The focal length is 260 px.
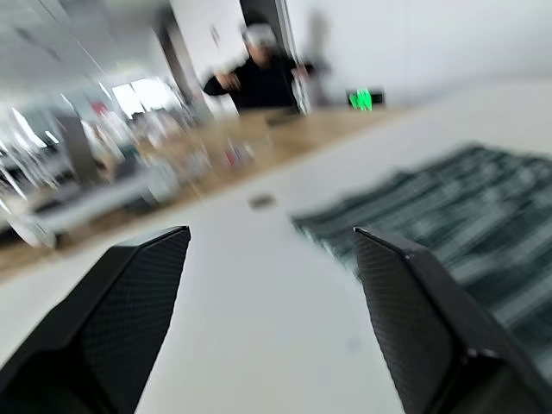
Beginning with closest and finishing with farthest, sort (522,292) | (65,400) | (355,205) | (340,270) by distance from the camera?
(65,400) → (522,292) → (340,270) → (355,205)

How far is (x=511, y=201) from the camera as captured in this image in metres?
0.270

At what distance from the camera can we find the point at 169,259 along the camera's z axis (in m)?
0.084

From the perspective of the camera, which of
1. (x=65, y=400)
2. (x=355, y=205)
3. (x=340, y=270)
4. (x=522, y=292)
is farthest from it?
(x=355, y=205)

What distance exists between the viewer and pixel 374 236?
8.2 cm

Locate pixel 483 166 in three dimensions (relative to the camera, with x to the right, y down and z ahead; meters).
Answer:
(0.270, -0.072, 0.344)

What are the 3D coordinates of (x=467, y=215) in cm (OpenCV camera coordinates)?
(19.4, -0.6, 26.7)

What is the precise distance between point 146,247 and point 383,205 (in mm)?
304

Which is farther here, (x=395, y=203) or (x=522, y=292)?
(x=395, y=203)

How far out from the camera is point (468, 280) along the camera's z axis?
0.197 meters

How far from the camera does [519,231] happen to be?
0.230 metres

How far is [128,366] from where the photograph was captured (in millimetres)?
62

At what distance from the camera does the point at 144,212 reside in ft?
1.597

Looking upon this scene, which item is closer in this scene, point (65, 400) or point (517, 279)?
point (65, 400)

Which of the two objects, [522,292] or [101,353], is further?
[522,292]

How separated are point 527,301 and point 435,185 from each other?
191 mm

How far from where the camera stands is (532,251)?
20.8cm

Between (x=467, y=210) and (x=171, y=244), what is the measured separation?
303 mm

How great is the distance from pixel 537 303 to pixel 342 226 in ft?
0.561

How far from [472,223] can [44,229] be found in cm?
58.1

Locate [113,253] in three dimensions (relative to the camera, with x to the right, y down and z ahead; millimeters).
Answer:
(-43, 8, 68)

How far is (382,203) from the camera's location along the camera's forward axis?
1.078 feet

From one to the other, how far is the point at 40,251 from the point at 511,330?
0.640 m
